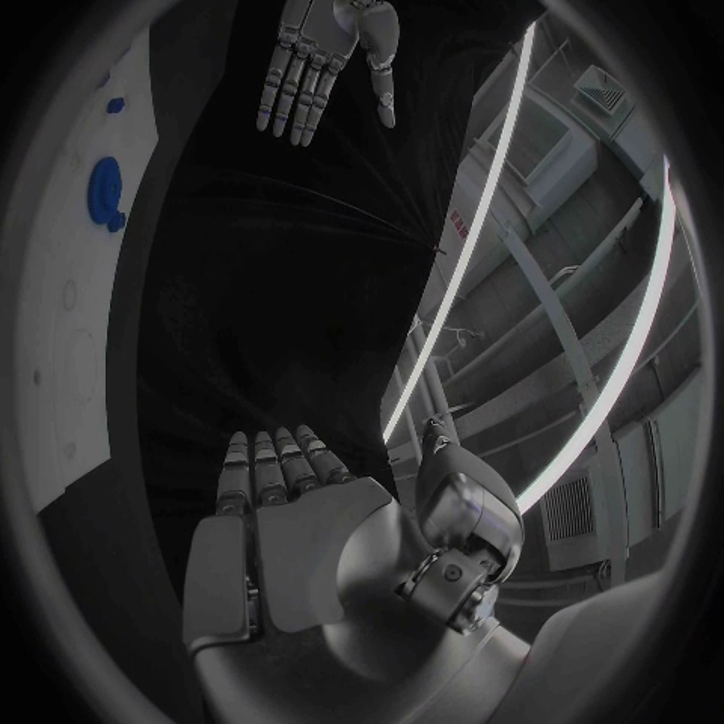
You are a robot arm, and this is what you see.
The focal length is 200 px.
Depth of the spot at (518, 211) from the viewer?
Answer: Estimated at 60.5 in.
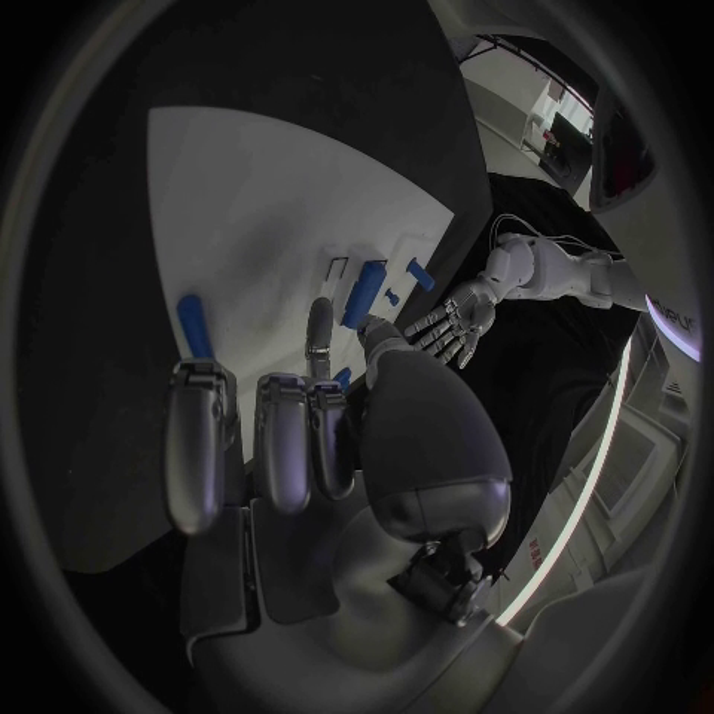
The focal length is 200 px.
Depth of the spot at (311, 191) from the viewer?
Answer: Estimated at 4.3 in.
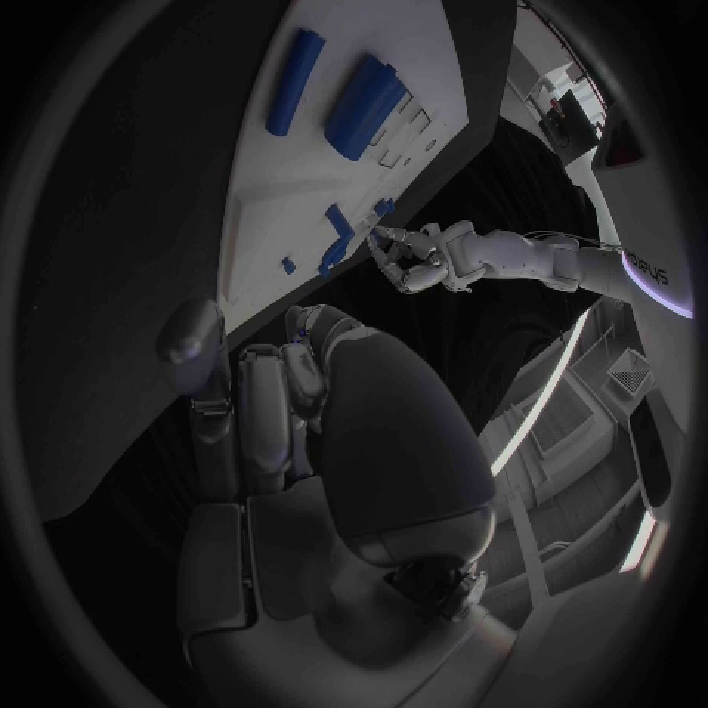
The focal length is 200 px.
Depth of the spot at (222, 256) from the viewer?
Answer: Estimated at 5.4 in.
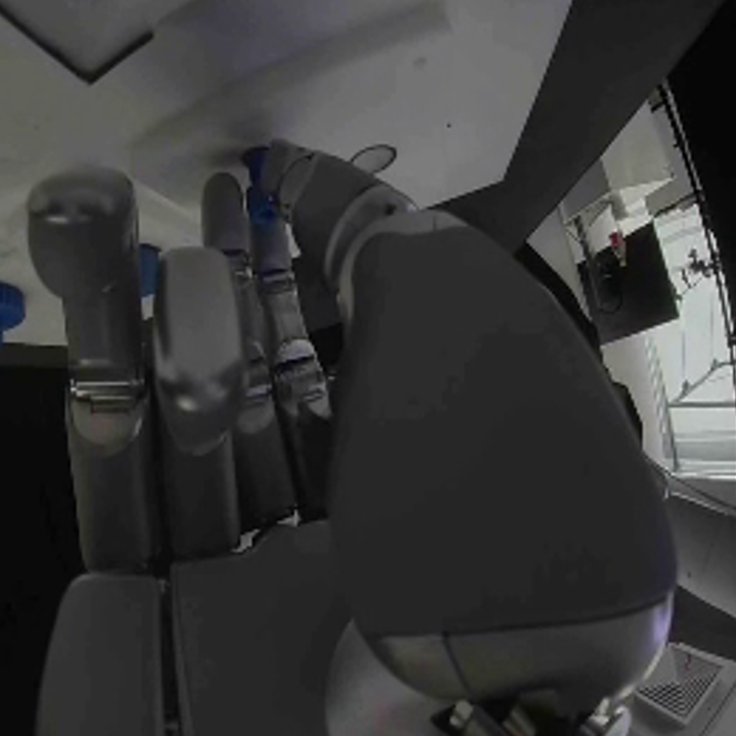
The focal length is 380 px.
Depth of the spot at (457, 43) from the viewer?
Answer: Estimated at 4.0 in.
